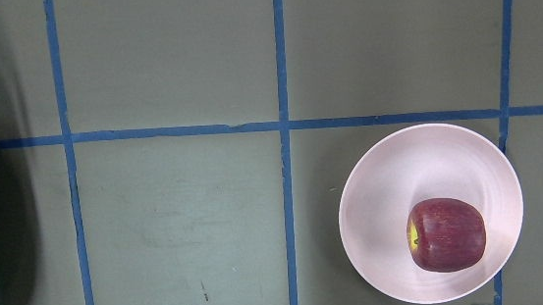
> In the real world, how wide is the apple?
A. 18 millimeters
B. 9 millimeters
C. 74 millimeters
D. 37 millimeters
C. 74 millimeters
